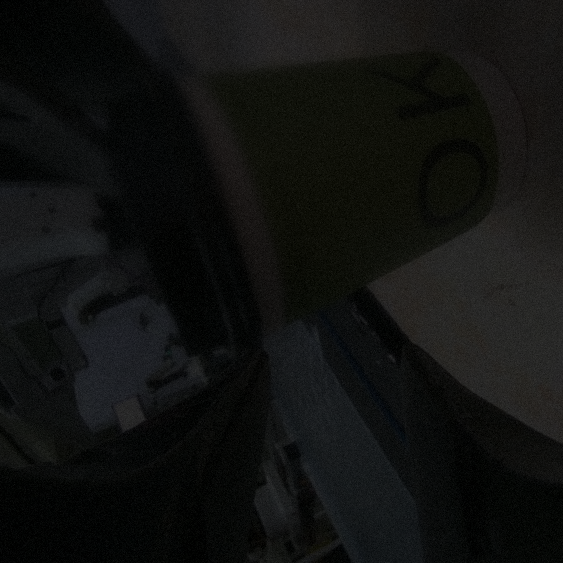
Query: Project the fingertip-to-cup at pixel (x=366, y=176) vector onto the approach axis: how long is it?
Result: Approx. 1.1 in
